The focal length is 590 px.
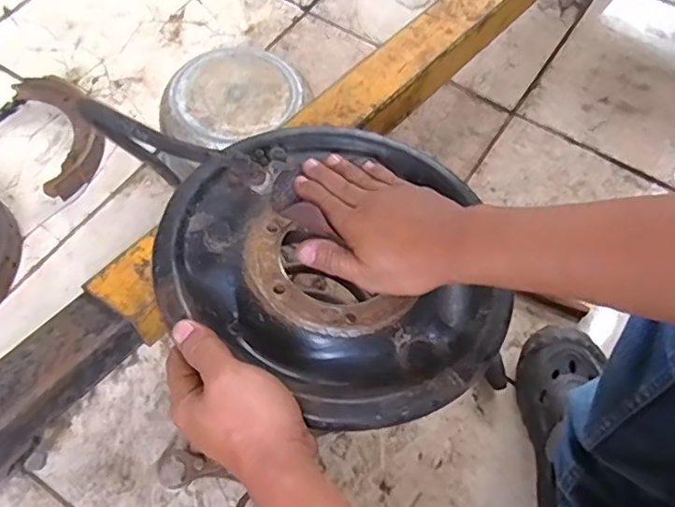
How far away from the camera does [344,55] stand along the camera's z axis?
3.235ft

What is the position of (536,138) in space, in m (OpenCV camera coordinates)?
(0.309, -0.178, 0.920)

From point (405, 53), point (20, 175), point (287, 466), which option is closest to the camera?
point (287, 466)

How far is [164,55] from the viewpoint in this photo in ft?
3.19

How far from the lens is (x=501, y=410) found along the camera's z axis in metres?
0.71

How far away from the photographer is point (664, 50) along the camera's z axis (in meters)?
1.02

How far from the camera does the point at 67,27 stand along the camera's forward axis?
3.223 ft

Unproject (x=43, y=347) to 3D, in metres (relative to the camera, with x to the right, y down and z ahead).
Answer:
(-0.280, 0.089, 0.562)

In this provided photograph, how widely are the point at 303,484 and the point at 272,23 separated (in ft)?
2.83

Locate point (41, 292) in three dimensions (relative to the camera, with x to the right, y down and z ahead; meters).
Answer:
(-0.379, 0.050, 0.757)

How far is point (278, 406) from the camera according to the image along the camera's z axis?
1.151ft

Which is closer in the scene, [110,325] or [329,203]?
[329,203]

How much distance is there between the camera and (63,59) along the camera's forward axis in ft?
3.11

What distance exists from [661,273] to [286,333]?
24.5 centimetres

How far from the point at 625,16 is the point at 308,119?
0.70 metres

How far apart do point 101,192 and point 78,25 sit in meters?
0.34

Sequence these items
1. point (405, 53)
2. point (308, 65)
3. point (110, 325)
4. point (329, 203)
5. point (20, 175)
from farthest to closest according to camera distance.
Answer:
point (308, 65)
point (20, 175)
point (405, 53)
point (110, 325)
point (329, 203)

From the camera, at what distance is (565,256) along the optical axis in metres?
0.35

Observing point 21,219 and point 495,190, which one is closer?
point 21,219

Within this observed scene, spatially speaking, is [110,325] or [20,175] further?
[20,175]

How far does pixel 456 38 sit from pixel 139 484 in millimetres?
674

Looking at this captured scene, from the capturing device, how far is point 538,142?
3.007ft

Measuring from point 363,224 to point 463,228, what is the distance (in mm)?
78
